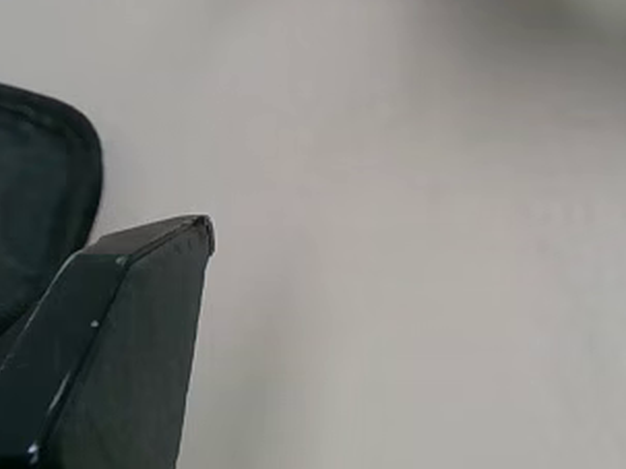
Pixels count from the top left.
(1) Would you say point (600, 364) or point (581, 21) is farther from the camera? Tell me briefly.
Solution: Point (581, 21) sits farther back.
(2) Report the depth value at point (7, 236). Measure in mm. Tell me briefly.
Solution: 252 millimeters or so.
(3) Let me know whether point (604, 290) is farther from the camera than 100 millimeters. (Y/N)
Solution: Y
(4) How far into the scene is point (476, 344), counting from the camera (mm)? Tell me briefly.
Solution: The camera is 244 millimeters from point (476, 344).
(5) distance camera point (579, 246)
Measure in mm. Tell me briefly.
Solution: Point (579, 246) sits about 268 millimeters away.
